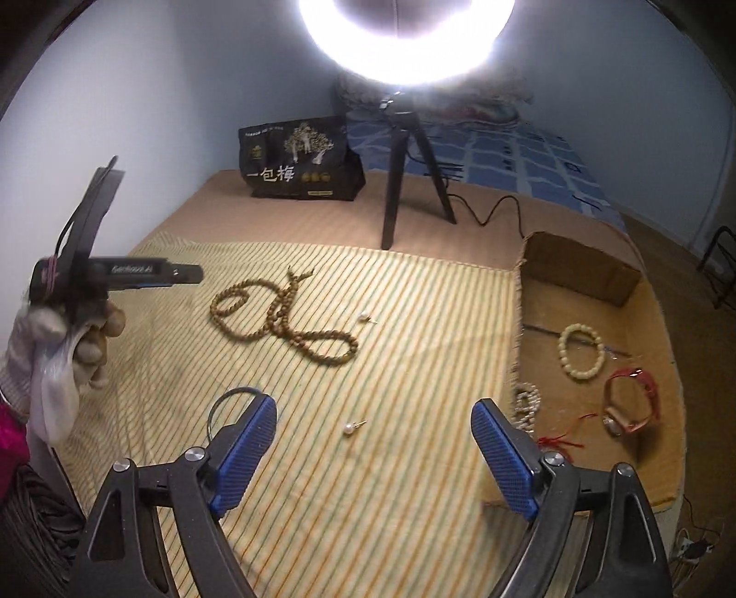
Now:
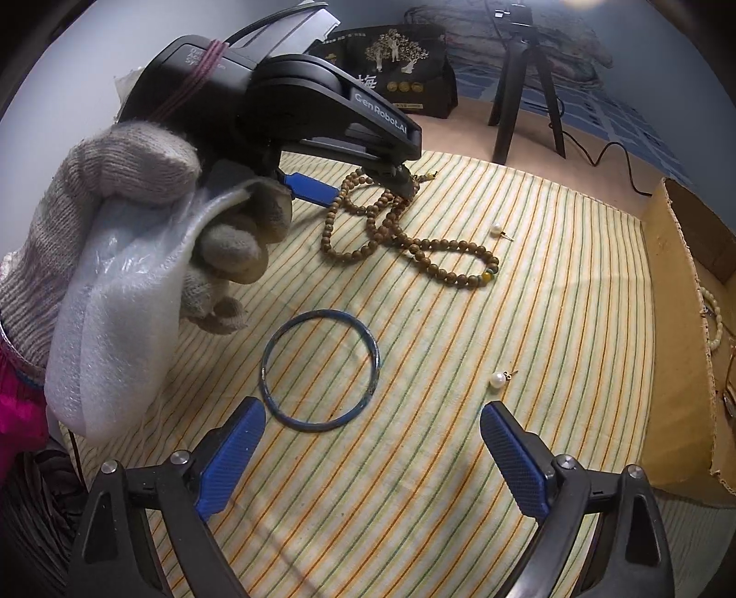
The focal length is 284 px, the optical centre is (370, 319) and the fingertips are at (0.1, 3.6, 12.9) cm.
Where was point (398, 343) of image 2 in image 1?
[287, 406]
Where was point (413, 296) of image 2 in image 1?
[298, 374]
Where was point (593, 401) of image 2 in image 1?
[430, 438]
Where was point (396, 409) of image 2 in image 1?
[286, 448]
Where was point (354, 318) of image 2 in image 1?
[262, 391]
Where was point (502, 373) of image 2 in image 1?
[351, 424]
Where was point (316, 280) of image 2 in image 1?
[239, 367]
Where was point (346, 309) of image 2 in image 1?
[257, 386]
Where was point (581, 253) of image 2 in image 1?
[437, 323]
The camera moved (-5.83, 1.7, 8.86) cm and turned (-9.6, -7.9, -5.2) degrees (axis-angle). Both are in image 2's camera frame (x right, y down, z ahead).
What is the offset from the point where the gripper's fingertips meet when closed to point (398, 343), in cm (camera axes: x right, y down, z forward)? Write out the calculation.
Same point in image 1: (287, 406)
Lens distortion: too large to triangulate
Depth ≈ 15.6 cm
Right of the camera = (x - centre x) · depth / focal length = (398 - 370) · 15.6 / 284 = 1.5 cm
Down from the camera = (y - centre y) · depth / focal length = (343 - 319) · 15.6 / 284 = 1.3 cm
From the fingertips = (right, down, depth) - fingertips = (1.5, 1.3, 15.6) - (0.1, 3.6, 12.9) = (1.4, -2.3, 2.7) cm
If I closed now, would that point be between the fingertips? no
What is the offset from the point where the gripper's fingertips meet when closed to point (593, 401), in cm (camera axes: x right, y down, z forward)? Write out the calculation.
Same point in image 1: (430, 438)
Lens distortion: too large to triangulate
Depth ≈ 11.8 cm
Right of the camera ≈ 12.5 cm
Down from the camera ≈ 4.6 cm
From the fingertips = (right, down, depth) - fingertips = (12.5, 4.6, 11.8) - (0.1, 3.6, 12.9) = (12.4, 1.0, -1.1) cm
If I closed now, would that point be between the fingertips? no
